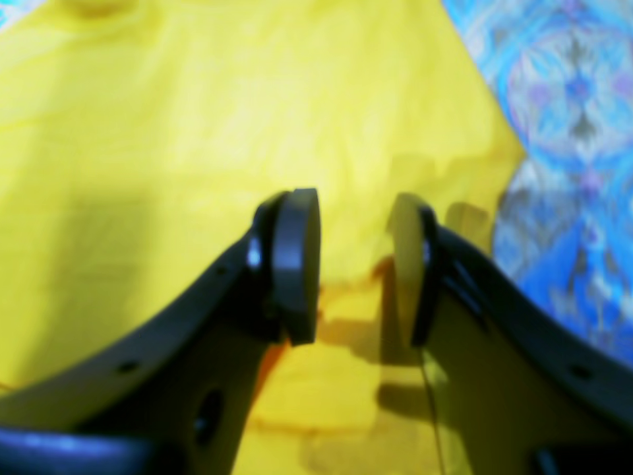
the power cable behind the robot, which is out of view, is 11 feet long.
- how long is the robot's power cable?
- the power cable is 11 feet long.
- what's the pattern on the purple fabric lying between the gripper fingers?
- the fabric between the fingers is actually yellow, and it looks plain rather than patterned.
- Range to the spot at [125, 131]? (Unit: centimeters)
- The camera is 26.7 cm from the spot at [125, 131].
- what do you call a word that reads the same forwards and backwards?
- a palindrome
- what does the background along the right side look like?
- a blue and white patterned surface
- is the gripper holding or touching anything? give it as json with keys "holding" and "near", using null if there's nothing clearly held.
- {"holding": null, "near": "yellow fabric"}
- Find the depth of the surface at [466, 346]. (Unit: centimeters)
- It's roughly 7.5 cm from the lens.
